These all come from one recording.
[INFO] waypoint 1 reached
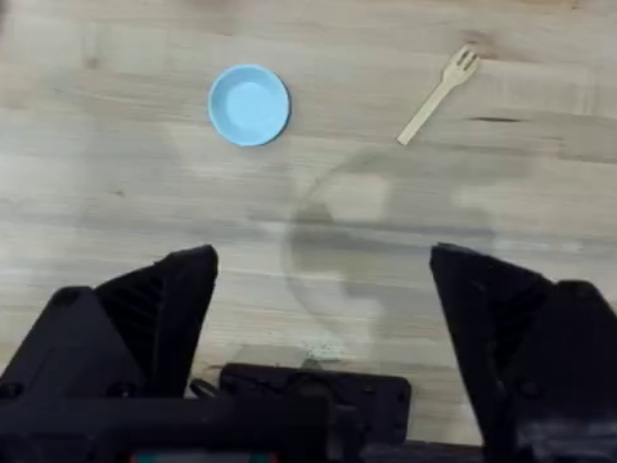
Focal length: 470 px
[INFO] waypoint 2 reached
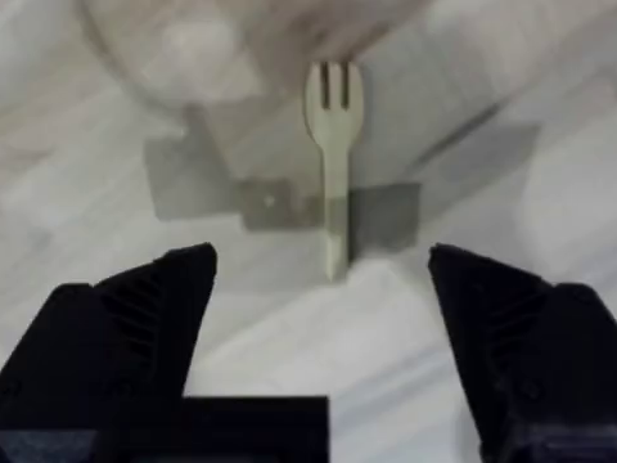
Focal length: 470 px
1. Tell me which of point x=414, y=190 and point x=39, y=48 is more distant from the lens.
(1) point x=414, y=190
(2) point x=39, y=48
1
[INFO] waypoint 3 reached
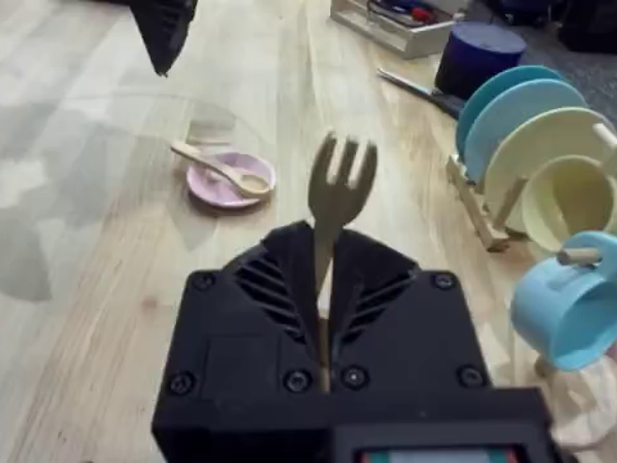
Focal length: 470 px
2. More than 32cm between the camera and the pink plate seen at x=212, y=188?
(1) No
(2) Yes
2
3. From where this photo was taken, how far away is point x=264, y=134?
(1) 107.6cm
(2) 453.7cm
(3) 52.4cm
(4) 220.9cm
3
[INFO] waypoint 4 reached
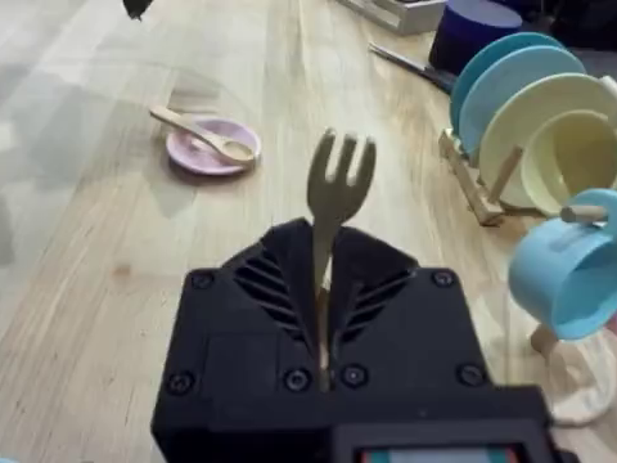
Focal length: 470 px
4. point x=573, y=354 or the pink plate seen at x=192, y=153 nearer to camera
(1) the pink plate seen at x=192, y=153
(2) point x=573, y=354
2
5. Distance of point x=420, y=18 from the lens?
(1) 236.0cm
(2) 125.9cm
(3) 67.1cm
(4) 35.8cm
3
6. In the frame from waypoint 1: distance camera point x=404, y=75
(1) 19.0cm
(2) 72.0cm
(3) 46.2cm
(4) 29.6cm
3
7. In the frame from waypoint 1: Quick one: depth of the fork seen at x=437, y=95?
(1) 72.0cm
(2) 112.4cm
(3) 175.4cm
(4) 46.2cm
4
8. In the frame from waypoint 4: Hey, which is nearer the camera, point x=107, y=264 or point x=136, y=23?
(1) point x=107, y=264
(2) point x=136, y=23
1
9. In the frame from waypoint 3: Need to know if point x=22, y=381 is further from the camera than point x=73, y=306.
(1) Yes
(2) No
2
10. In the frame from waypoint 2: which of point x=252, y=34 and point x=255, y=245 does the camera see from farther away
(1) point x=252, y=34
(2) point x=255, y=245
2
